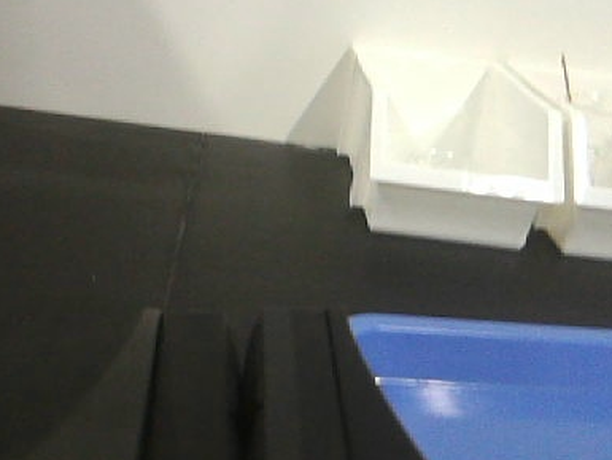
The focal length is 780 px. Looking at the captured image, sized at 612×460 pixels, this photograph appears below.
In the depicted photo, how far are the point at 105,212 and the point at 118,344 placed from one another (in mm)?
178

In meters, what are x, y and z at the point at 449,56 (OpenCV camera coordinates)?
(0.146, -0.178, 0.808)

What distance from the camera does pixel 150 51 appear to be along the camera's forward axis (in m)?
0.78

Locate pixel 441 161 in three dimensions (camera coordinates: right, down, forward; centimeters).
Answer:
(13.4, -6.9, 79.5)

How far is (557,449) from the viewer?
43.3cm

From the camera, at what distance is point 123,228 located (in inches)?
23.12

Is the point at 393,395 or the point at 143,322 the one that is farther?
the point at 393,395

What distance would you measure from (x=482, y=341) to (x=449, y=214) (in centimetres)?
19.9

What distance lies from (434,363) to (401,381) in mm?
22

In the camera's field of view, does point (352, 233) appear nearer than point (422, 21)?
Yes

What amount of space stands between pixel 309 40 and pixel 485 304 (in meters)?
0.35

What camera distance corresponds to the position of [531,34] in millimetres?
806

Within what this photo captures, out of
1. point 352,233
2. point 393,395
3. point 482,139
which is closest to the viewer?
point 393,395

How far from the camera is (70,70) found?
2.549ft

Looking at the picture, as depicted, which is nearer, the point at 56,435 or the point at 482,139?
the point at 56,435

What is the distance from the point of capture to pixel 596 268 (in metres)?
0.65

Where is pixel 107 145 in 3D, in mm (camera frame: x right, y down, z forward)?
(-190, -80, 737)

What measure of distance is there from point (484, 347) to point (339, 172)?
0.33 meters

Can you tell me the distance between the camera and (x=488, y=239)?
0.67 meters

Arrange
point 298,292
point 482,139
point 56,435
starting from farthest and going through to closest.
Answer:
1. point 482,139
2. point 298,292
3. point 56,435

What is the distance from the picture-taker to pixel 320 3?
771mm

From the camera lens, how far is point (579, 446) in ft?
1.44

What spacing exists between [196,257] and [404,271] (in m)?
0.15
